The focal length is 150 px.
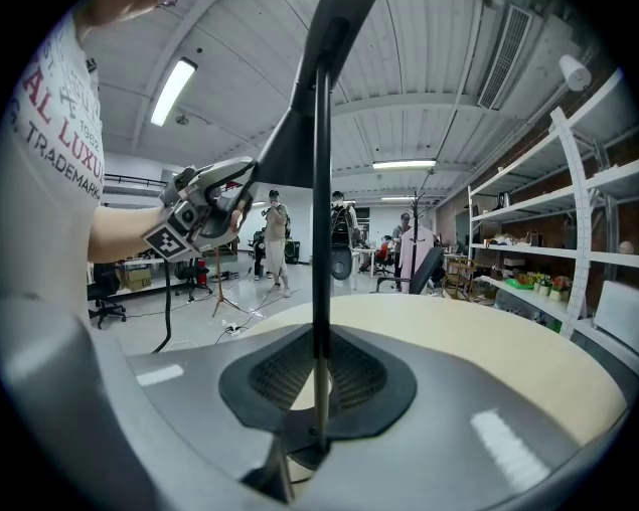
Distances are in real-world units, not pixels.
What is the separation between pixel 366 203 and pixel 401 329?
4.736m

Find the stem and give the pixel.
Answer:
[321,199]

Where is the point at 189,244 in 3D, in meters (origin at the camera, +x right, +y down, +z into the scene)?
(-0.185, -0.014, 0.178)

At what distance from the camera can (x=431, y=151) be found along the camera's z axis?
2.192m

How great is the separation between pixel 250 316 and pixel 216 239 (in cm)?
198.8

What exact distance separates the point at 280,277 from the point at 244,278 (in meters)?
1.444

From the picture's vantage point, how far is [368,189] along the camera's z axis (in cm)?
446.3

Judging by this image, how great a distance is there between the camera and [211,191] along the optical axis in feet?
0.631

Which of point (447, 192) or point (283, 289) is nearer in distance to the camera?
point (283, 289)

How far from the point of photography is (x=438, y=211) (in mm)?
4198

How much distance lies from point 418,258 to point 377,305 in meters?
1.772

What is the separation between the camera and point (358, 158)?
2982 mm

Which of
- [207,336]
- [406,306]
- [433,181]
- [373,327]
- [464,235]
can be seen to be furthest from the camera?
[433,181]

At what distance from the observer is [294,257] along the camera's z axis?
16.421ft

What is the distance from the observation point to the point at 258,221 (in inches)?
189.33

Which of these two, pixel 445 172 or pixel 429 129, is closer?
pixel 429 129

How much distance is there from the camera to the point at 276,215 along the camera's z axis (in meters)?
2.467

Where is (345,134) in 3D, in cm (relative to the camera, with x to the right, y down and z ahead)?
(44.2, -210.5, 217.8)
